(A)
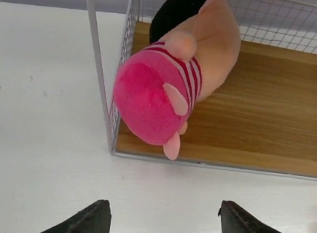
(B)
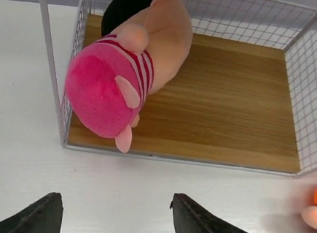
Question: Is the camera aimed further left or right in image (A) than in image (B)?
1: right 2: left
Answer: 2

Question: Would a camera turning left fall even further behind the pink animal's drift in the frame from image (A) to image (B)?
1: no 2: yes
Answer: 1

